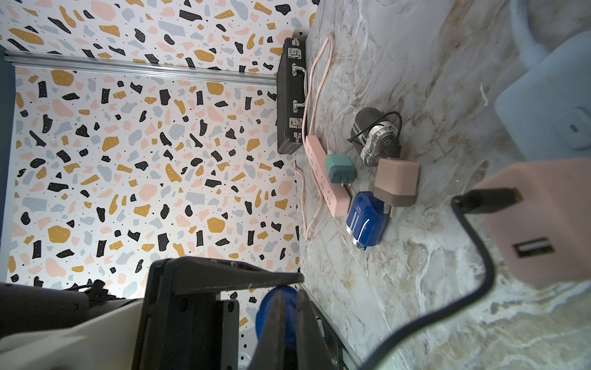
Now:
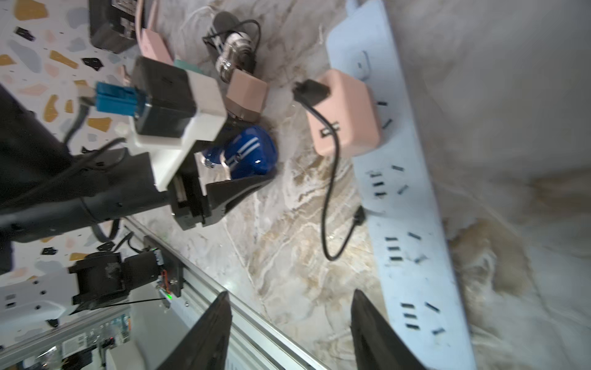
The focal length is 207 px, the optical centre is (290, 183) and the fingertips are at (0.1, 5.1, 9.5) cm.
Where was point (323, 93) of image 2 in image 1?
[509, 199]
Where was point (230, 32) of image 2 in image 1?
[372, 126]
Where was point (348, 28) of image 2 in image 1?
[533, 82]
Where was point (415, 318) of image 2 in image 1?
out of view
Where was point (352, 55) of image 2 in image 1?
[553, 116]
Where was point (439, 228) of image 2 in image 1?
out of view
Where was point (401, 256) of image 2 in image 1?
out of view
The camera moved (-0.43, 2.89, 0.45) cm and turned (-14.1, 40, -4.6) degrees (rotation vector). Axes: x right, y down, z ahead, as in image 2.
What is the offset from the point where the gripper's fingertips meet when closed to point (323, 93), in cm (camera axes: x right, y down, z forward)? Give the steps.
Match in image 1: (509, 199)
Lens distortion: small, but non-square pixels can throw off triangulation
Depth: about 10.8 cm
Right of the camera: about 1.7 cm
Down from the camera: about -4.4 cm
Offset = (right, down, depth) - fingertips = (1.7, -4.4, 10.8) - (0.1, 5.1, 9.5) = (1.6, -9.5, 1.3) cm
Between the fingers? no
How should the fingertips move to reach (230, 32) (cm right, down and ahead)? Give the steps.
Match in image 1: (372, 126)
Lens distortion: small, but non-square pixels can throw off triangulation
Depth: about 22.7 cm
Right of the camera: about -6.6 cm
Down from the camera: about -15.4 cm
Offset = (right, down, depth) - fingertips = (-6.6, -15.4, 22.7) - (0.1, 5.1, 9.5) = (-6.7, -20.5, 13.2) cm
Between the fingers? no
